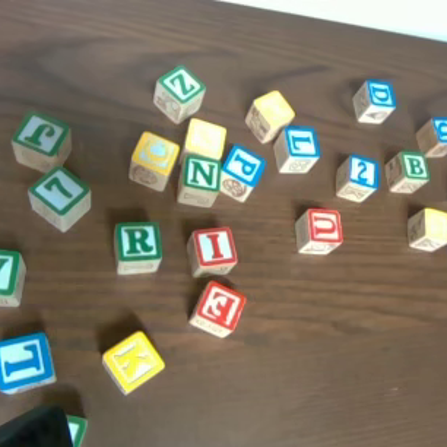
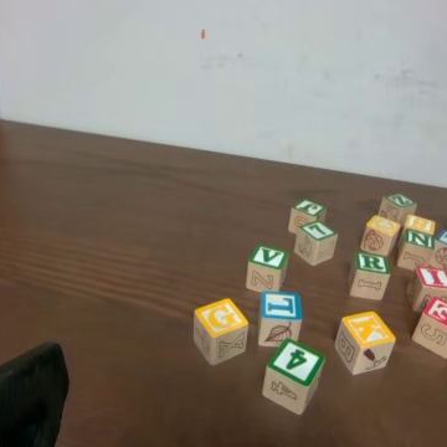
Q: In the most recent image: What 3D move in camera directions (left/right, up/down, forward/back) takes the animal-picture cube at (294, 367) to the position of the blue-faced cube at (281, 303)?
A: left: 0.6 cm / up: 3.1 cm / forward: 4.8 cm
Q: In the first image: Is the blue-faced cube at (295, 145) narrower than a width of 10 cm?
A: yes
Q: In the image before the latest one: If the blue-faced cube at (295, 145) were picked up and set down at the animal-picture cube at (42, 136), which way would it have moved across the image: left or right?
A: left
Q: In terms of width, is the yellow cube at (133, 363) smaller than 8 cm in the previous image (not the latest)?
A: yes
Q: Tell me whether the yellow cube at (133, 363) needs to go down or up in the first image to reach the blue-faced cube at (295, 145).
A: up
